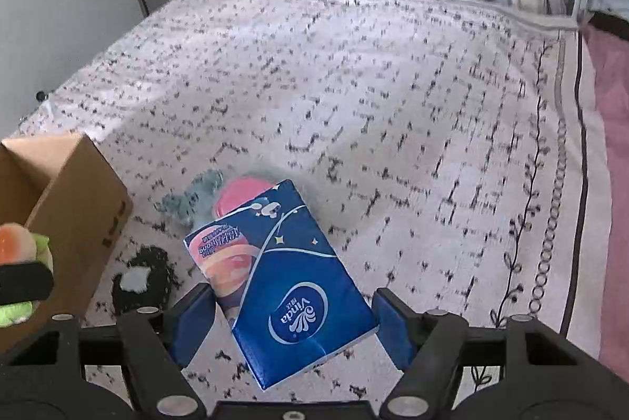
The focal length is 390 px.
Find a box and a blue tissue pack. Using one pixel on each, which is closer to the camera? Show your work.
Box: at (55, 186), depth ≈ 26.6 cm
Blue tissue pack: at (292, 305), depth ≈ 12.6 cm
Depths: 12.6 < 26.6
Answer: blue tissue pack
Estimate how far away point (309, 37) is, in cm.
52.6
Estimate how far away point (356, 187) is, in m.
0.33
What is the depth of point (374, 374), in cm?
23.4
